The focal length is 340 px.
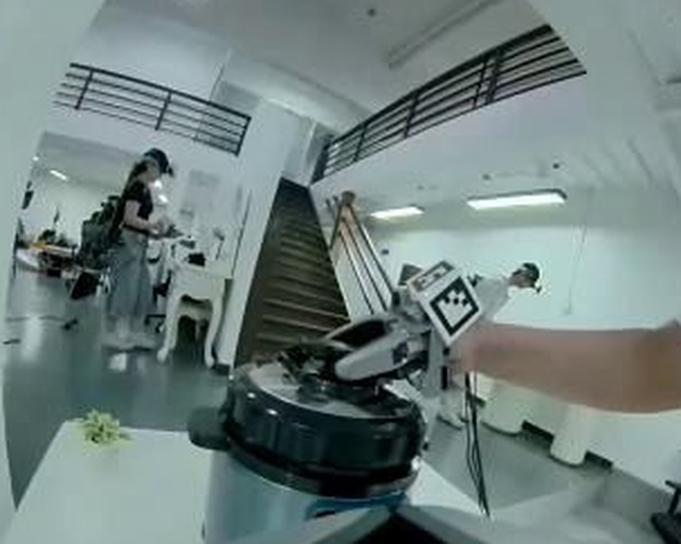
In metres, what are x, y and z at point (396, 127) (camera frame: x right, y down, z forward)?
(0.727, -1.999, 4.570)

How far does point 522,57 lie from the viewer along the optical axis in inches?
118.71

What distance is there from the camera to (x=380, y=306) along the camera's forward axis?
12.124 feet

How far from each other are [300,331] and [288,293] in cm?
57.8

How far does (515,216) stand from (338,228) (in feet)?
7.703

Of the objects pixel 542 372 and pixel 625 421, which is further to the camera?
pixel 625 421

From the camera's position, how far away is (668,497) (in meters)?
1.494

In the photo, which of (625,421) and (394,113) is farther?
(394,113)

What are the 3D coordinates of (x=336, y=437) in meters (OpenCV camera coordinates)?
(-0.006, 0.146, 0.277)

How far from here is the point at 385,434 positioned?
0.965 feet

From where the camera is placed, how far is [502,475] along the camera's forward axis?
1.802 metres

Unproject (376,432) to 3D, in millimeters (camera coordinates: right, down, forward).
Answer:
(32, 150, 291)

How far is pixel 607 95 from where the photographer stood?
161.6 cm

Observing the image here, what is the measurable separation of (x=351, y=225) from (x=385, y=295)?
1325 millimetres

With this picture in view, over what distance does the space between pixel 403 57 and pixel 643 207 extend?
4901mm

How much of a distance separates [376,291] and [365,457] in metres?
3.450

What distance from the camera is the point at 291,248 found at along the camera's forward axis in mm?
4487

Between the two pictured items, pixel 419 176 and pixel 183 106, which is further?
pixel 183 106

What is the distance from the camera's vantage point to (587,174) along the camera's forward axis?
2.853 m

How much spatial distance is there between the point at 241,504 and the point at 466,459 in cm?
221.7

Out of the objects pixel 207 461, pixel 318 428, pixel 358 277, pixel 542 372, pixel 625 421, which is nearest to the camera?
pixel 318 428

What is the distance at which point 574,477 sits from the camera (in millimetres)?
1877

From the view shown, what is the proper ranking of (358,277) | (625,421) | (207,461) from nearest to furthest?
1. (207,461)
2. (625,421)
3. (358,277)
